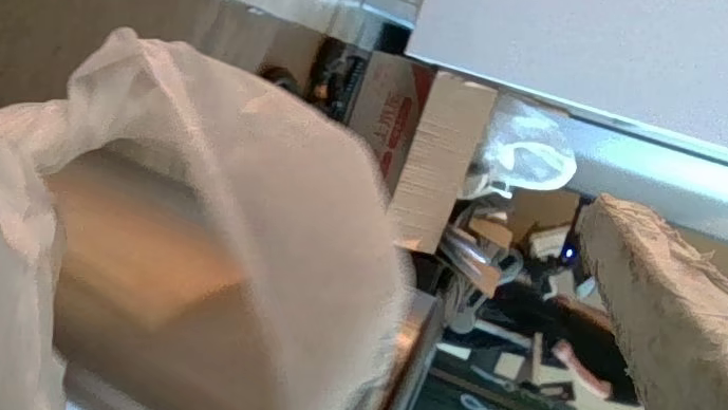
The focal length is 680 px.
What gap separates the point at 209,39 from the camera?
0.676 metres

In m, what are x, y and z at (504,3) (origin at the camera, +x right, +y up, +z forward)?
(0.187, 0.273, 0.994)

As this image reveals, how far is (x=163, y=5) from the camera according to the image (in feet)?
1.889

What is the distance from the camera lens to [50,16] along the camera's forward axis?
17.63 inches

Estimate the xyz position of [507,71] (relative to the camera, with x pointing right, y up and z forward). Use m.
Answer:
(0.194, 0.183, 1.000)

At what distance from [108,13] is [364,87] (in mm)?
800

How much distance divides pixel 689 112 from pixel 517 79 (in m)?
0.217

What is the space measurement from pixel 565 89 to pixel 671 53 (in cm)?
12.9

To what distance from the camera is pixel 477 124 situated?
1.202 metres

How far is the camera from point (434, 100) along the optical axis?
1178 millimetres

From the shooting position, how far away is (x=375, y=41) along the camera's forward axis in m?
1.285

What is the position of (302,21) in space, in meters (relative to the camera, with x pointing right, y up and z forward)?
(-0.082, 0.234, 0.898)

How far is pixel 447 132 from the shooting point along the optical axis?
1.194 meters

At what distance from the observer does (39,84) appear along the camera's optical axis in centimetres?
45.9

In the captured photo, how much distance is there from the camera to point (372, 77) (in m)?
1.280
